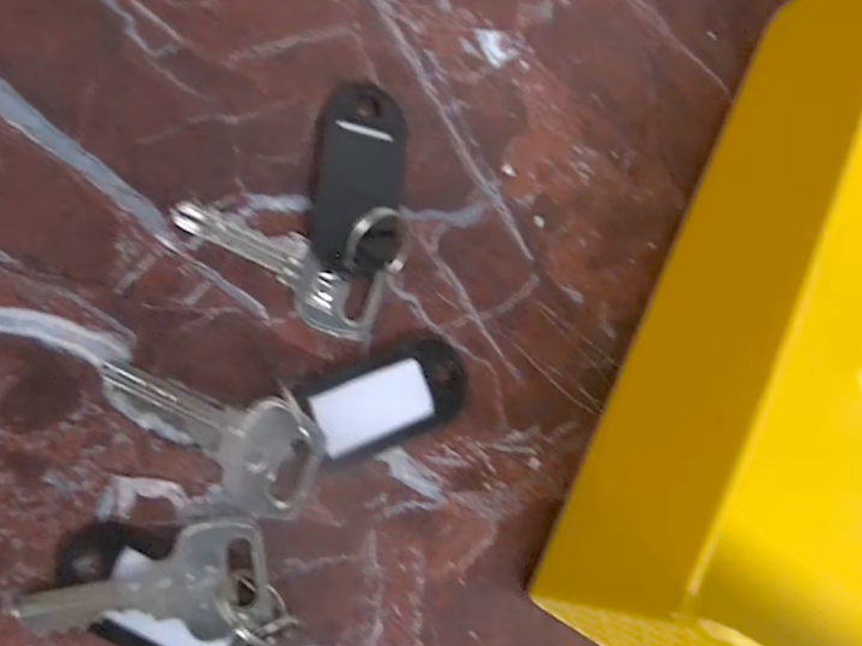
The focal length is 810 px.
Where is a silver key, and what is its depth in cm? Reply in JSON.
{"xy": [281, 251], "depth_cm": 19.7}
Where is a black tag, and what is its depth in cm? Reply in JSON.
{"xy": [361, 126], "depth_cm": 20.7}
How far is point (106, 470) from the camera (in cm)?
17.9
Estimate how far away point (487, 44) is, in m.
0.224
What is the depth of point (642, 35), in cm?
24.2
